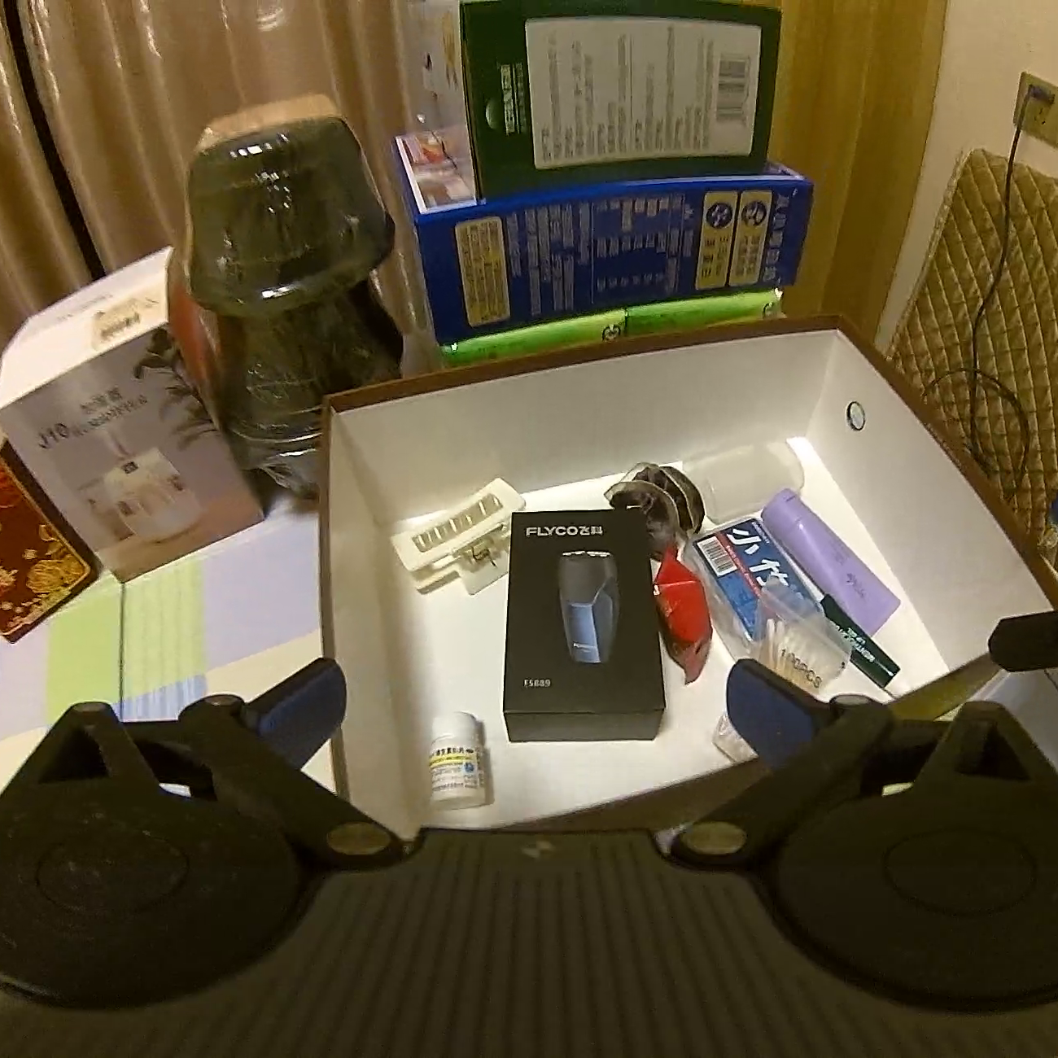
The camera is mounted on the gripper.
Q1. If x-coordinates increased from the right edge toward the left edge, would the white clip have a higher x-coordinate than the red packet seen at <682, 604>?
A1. yes

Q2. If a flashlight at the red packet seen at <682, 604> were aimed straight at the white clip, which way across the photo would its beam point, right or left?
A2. left

